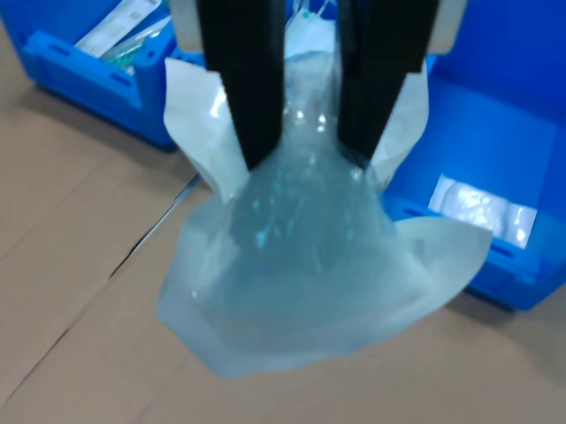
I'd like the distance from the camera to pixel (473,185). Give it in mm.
around 475 mm
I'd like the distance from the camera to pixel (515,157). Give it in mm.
around 502 mm
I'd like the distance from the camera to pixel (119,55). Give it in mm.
around 518 mm
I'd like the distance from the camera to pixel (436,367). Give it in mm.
around 383 mm
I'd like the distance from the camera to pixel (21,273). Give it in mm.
around 383 mm
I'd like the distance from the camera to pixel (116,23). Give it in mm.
around 545 mm
